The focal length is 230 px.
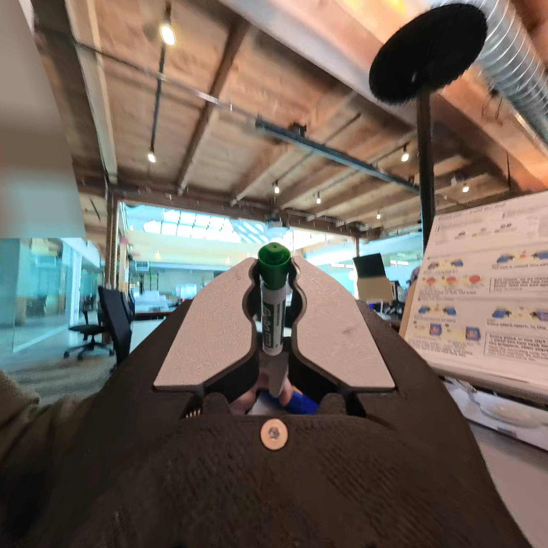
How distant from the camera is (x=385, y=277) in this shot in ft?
6.75

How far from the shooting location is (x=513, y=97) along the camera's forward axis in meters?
2.07

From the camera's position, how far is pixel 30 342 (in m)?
4.22

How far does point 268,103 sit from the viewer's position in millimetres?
3039

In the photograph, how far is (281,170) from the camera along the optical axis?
4733mm

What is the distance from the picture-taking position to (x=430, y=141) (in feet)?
3.02

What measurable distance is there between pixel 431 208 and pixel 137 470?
3.656ft

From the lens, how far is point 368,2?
5.180 feet

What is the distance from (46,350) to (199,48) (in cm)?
493.9

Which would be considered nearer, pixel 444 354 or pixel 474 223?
pixel 444 354

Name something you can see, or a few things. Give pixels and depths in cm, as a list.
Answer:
- instruction board (486, 282): 47.9 cm
- green-capped white dry-erase marker (272, 304): 15.2 cm

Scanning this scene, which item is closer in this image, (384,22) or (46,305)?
(384,22)

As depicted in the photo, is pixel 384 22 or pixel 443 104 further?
pixel 443 104

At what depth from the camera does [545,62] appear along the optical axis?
2.18m

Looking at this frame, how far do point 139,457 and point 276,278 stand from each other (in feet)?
0.32

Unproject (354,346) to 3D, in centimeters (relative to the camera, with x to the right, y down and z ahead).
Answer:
(2.6, 2.4, 7.5)

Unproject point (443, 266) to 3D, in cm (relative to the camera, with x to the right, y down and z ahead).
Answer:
(41.8, -1.8, 56.7)

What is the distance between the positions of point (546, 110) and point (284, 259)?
3.76 metres
